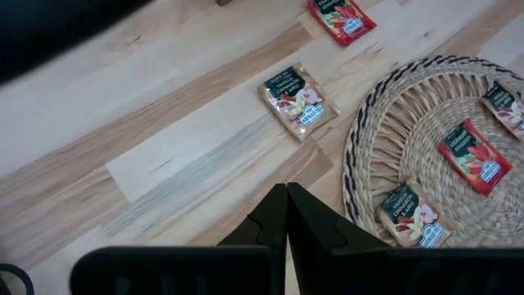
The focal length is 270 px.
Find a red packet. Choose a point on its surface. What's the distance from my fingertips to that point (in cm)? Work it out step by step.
Where the fingertips would meet: at (288, 196), depth ≈ 11.0 cm
Red packet: at (477, 160), depth ≈ 29.2 cm
Forward = object depth − fingertip depth = 29.2 − 11.0 = 18.2 cm
Right of the fingertips ≈ 22.8 cm
Down from the fingertips ≈ -0.7 cm
Distance = √(forward² + right² + down²) = √(18.2² + 22.8² + (-0.7)²) = 29.2 cm
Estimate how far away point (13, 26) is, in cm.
24.9
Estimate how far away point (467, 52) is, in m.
0.349
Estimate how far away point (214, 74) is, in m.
0.273
